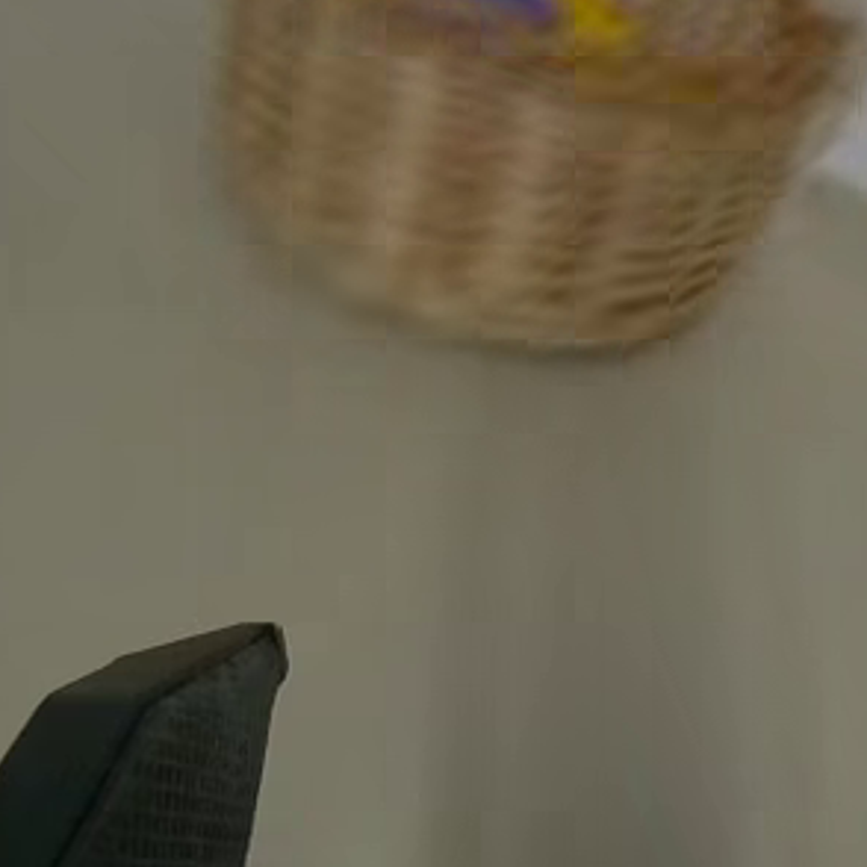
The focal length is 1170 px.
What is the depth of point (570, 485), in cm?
36.9
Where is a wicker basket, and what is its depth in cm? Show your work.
Location: (505, 190)
Endpoints: (228, 107), (844, 107)
Apparent size = 844 − 228 = 616 px
Real size ≈ 19.9 cm
Distance from the camera = focal length × real size / apparent size = 1170 × 19.9 / 616 = 37.8 cm
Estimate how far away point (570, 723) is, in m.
0.320
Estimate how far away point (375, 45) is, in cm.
33.8
